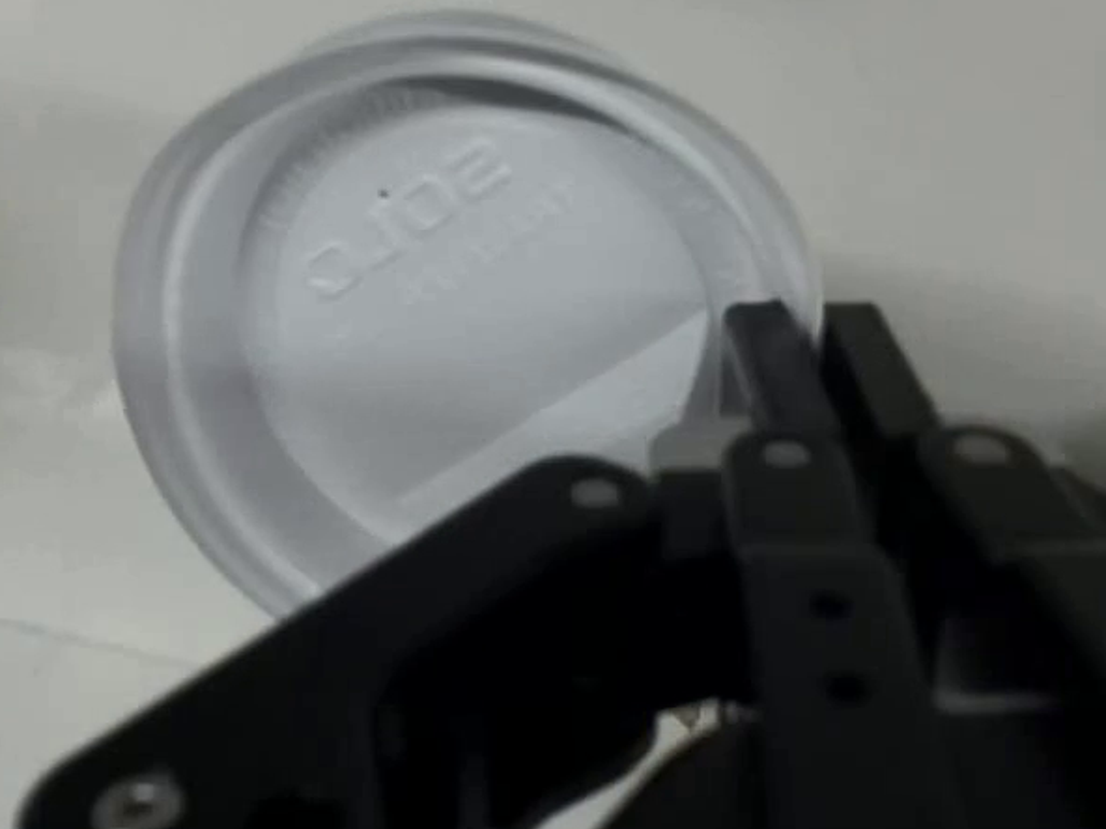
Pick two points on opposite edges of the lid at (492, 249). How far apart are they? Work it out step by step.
Actual span ≈ 9.4 cm
Opposite edges: (125, 399), (742, 149)
Apparent span = √((742 − 125)² + (399 − 149)²) = 666 px
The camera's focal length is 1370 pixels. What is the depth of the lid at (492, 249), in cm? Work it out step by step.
Depth = focal length × actual span / apparent span = 1370 × 9.4 / 666 = 19.3 cm
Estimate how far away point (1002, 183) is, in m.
0.293
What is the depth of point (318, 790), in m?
0.088
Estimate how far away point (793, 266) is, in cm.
18.6
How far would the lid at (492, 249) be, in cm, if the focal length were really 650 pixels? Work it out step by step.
Depth = focal length × actual span / apparent span = 650 × 9.4 / 666 = 9.2 cm
